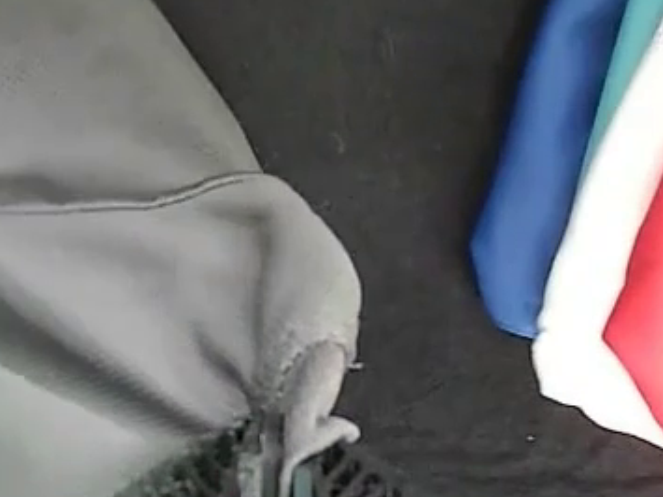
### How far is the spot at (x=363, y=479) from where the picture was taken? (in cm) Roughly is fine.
Roughly 10 cm.

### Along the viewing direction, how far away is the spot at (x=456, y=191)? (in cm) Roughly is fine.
Roughly 23 cm.

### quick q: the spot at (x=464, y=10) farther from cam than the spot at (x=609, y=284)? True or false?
True.

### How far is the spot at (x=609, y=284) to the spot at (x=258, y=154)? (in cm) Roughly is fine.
Roughly 10 cm.

